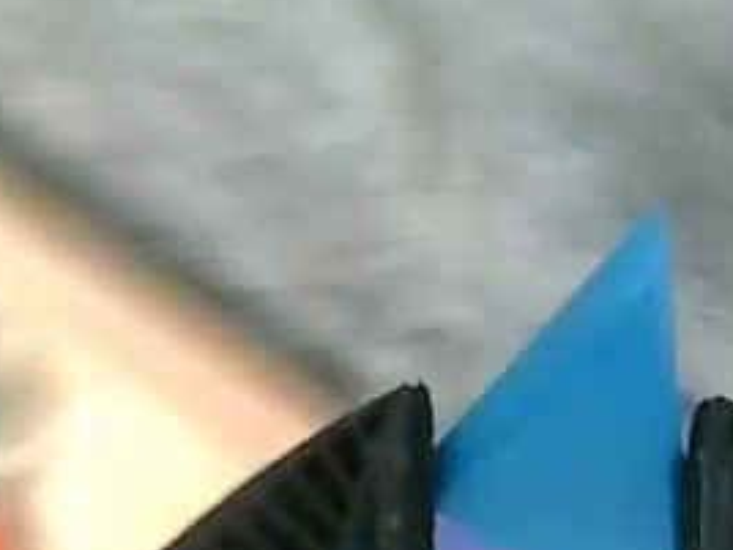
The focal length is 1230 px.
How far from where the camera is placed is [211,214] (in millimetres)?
159

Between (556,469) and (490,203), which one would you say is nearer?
(556,469)

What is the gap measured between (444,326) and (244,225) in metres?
0.028

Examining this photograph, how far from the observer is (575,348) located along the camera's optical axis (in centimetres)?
11.5

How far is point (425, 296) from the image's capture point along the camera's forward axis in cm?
16.0

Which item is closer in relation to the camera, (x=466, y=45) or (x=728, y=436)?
(x=728, y=436)

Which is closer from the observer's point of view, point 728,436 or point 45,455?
point 728,436

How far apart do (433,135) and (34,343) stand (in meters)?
0.058

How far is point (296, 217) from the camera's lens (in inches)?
6.23

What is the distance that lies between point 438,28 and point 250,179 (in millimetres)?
30

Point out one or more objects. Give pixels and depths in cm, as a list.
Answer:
- light blue triangle (567,436): 11.9 cm

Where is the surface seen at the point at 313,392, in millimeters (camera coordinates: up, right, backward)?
(-16, -7, -166)

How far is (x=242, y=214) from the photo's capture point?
0.159 m

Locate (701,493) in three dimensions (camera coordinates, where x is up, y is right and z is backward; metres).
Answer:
(-0.021, 0.032, -0.115)

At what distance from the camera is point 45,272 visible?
0.156 m

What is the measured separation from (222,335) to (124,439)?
2.0 centimetres

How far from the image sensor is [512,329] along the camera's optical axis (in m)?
0.161

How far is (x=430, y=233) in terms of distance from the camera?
0.157 m
